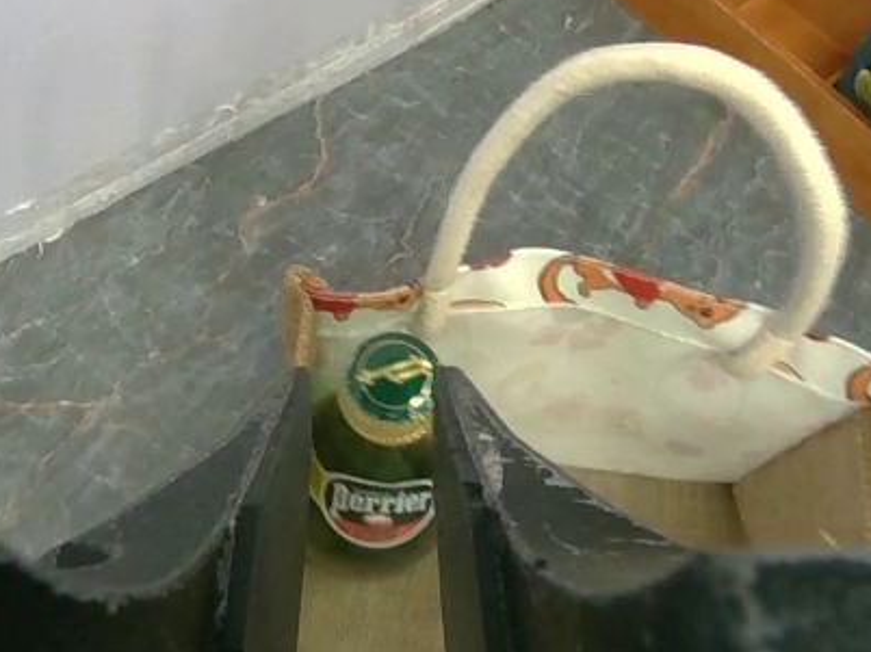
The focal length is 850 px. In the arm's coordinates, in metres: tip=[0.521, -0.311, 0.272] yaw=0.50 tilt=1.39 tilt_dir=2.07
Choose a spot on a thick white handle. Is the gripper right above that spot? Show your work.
Thick white handle: at (750, 94)
Spot straight below the gripper: (351, 562)
Gap right in the picture ≈ 0.088 m
Gap up in the picture ≈ 0.073 m
Picture right, in the arm's axes = (cos(yaw), sin(yaw)) = (cos(0.50), sin(0.50)) = (0.878, 0.479)
Picture up, in the arm's axes = (-sin(yaw), cos(yaw)) = (-0.479, 0.878)
Move = gap right * picture right + gap up * picture up = 0.088 * (0.878, 0.479) + 0.073 * (-0.479, 0.878) = (0.042, 0.106) m
New position = tip + move = (0.521, -0.311) + (0.042, 0.106) = (0.563, -0.205) m
Length of the move = sqrt(0.042^2 + 0.106^2) = 0.114 m
Lined up (within 0.02 m)? 0.114 >= 0.02, so no
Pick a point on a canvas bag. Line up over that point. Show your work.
Canvas bag: at (742, 429)
Spot straight below the gripper: (351, 562)
Gap right in the picture ≈ 0.151 m
Gap up in the picture ≈ 0.050 m
Picture right, in the arm's axes = (cos(yaw), sin(yaw)) = (cos(0.50), sin(0.50)) = (0.878, 0.479)
Picture up, in the arm's axes = (-sin(yaw), cos(yaw)) = (-0.479, 0.878)
Move = gap right * picture right + gap up * picture up = 0.151 * (0.878, 0.479) + 0.050 * (-0.479, 0.878) = (0.109, 0.116) m
New position = tip + move = (0.521, -0.311) + (0.109, 0.116) = (0.630, -0.195) m
Length of the move = sqrt(0.109^2 + 0.116^2) = 0.159 m
Lined up already (within 0.02 m)? 0.159 >= 0.02, so no
